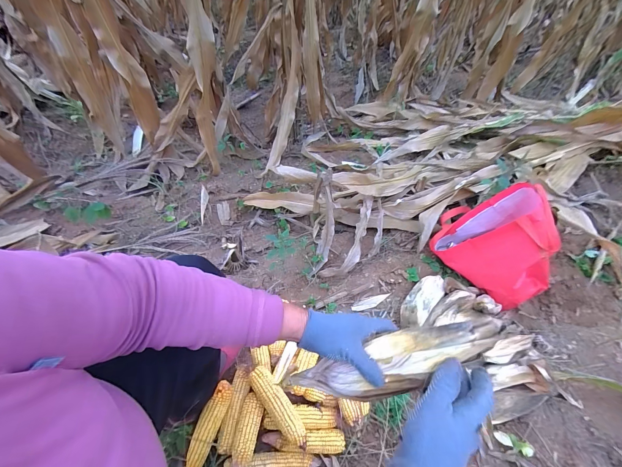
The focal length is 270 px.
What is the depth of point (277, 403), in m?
0.572
